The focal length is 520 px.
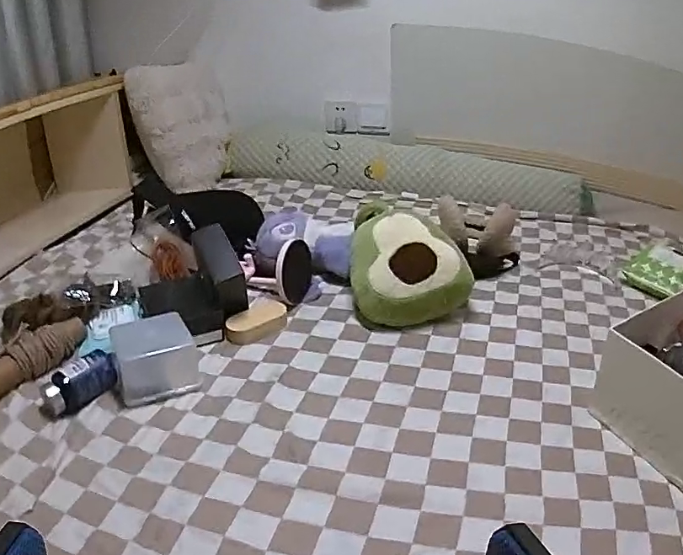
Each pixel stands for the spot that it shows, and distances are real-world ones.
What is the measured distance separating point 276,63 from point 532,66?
659 millimetres

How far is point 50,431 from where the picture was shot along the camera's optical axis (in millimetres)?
506

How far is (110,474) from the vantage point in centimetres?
46.2

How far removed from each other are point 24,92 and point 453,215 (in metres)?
1.098

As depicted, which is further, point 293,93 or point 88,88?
point 293,93

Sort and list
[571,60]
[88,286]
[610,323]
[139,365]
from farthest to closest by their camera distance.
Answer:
[571,60] > [610,323] > [88,286] > [139,365]

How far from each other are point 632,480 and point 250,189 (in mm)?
1013

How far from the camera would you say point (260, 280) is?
2.627ft

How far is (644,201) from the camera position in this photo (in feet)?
3.995

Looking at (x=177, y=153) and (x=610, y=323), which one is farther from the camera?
(x=177, y=153)

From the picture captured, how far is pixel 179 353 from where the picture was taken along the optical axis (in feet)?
1.886

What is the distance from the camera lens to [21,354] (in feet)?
1.848

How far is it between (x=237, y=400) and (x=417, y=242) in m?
0.328

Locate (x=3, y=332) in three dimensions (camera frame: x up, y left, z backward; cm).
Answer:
(-6.4, 50.5, -66.2)

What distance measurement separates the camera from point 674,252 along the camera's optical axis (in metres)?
0.859

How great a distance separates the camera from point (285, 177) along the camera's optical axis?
4.227ft

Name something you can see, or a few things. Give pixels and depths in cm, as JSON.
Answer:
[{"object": "checkered bed", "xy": [347, 472], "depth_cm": 48.0}]

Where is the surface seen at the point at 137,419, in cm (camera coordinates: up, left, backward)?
(-15.9, 23.2, -54.5)
